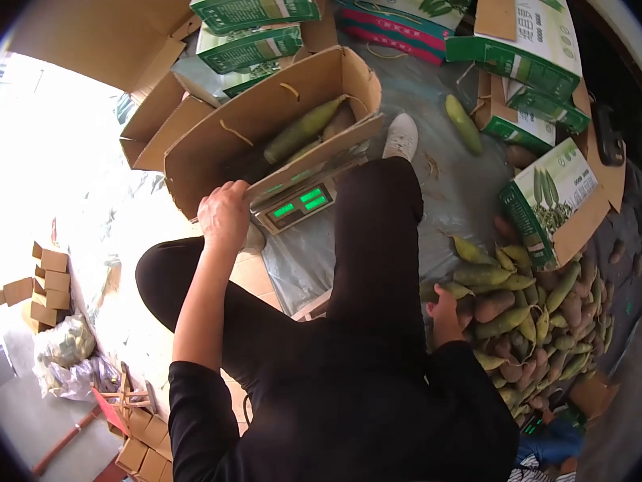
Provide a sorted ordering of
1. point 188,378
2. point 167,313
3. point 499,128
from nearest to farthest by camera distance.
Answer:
point 188,378 < point 167,313 < point 499,128

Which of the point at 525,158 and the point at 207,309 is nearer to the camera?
the point at 207,309

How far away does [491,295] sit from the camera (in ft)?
2.067

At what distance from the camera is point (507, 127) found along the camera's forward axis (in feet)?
1.653

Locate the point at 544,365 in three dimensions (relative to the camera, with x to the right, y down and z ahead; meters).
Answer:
(0.748, 0.427, 0.480)

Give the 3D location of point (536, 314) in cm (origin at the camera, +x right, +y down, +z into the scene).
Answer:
(72.8, 25.1, 56.4)

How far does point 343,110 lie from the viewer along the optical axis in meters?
0.505

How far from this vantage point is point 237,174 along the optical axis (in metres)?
0.534

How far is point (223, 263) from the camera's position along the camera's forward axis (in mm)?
327

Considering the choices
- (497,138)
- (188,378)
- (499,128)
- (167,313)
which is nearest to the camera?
(188,378)

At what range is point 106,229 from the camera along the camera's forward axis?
2.690 ft

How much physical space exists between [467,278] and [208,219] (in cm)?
68.3

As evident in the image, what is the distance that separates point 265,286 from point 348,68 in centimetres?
65.5

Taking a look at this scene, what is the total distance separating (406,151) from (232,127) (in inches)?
16.81

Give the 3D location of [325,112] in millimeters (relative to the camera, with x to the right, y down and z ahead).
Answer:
(7, -279, 484)

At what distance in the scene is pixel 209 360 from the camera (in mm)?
289

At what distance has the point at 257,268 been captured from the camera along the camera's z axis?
30.12 inches

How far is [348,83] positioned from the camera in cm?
41.5

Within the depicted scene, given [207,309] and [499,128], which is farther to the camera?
[499,128]

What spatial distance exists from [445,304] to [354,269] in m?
0.377

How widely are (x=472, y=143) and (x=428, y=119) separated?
15.2 cm

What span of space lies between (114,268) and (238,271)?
722mm
